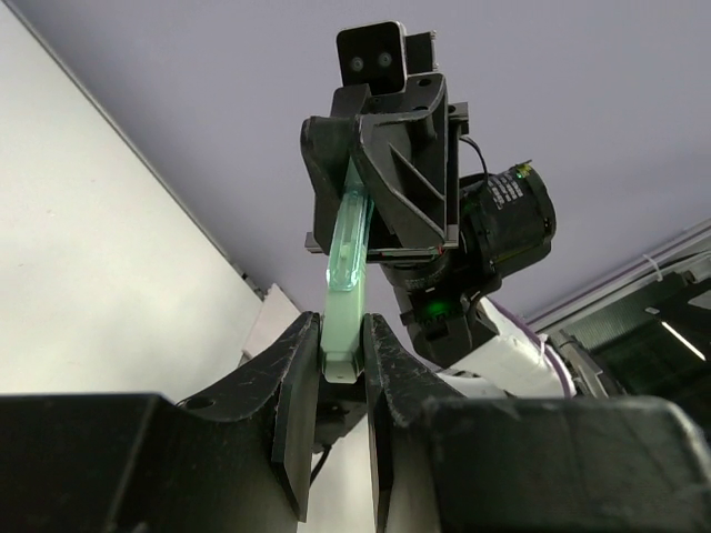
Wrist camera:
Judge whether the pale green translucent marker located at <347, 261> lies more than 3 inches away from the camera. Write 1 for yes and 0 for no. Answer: 1
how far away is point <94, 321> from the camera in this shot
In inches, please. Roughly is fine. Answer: 15 inches
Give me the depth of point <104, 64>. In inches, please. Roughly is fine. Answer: 23 inches
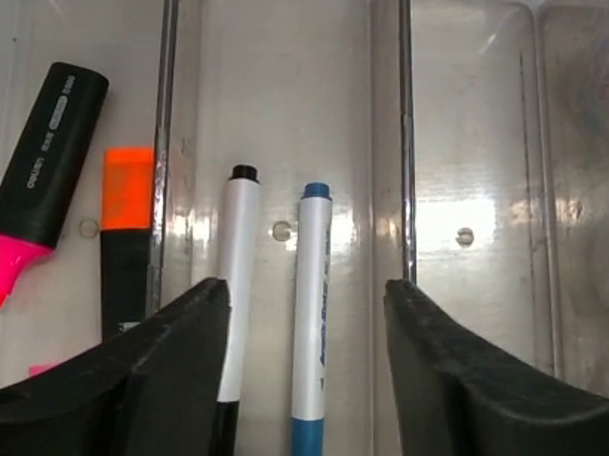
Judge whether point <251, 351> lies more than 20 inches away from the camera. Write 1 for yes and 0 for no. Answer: 0
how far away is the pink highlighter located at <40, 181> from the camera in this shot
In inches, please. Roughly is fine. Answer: 9 inches
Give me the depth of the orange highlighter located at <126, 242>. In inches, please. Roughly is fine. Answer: 9 inches
